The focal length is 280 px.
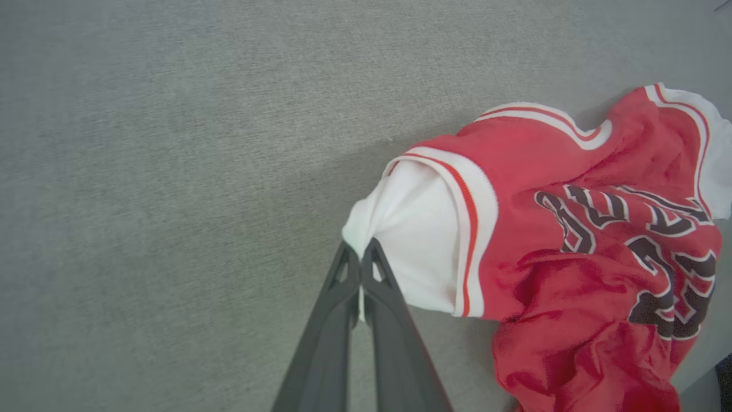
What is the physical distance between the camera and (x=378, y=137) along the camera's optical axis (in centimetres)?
19.6

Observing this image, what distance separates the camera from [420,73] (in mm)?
215

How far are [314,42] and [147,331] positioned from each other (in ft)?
0.703

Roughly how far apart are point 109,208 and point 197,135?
0.213 ft

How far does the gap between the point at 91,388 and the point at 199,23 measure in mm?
236

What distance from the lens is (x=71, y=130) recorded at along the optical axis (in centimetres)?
16.4

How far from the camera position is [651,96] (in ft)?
0.792

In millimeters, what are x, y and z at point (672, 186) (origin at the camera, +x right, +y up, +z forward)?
(253, 9, 217)

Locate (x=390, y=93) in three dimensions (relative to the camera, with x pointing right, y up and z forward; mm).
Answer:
(19, 76, 206)

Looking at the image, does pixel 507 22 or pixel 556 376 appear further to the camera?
pixel 507 22

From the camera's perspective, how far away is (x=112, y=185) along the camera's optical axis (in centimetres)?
16.2

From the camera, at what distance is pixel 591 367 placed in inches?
6.23

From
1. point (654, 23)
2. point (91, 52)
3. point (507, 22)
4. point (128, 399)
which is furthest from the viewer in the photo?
point (654, 23)

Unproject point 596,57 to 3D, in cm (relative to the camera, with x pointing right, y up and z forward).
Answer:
(22.6, 13.7, 26.3)

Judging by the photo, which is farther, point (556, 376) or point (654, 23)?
point (654, 23)

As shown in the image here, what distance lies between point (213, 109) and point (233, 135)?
0.023 meters

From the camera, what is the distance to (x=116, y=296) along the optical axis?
151mm

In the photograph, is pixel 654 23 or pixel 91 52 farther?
pixel 654 23

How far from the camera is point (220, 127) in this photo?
17.9cm

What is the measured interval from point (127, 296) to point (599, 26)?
0.463 meters

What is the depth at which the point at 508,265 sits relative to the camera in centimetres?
16.7

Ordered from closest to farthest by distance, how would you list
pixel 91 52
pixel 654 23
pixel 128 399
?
pixel 128 399 → pixel 91 52 → pixel 654 23

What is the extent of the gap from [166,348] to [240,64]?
183 millimetres
